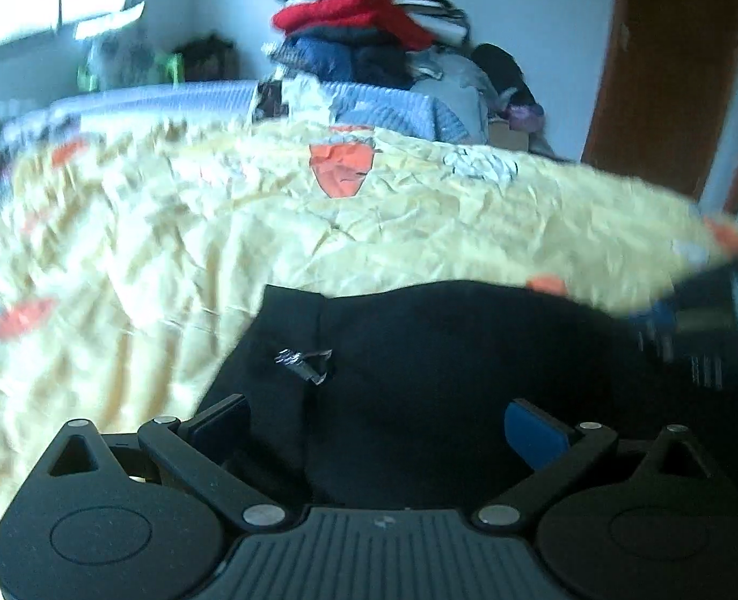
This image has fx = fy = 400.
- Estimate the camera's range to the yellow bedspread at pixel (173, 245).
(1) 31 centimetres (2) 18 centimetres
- (1)
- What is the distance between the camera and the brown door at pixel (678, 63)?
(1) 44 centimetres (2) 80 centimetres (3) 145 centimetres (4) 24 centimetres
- (3)
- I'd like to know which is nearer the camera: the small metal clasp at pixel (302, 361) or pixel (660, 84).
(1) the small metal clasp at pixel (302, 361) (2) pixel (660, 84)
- (1)
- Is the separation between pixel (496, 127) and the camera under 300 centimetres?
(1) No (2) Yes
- (2)
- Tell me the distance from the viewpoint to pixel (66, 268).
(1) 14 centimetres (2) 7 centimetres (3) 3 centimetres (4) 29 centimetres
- (4)
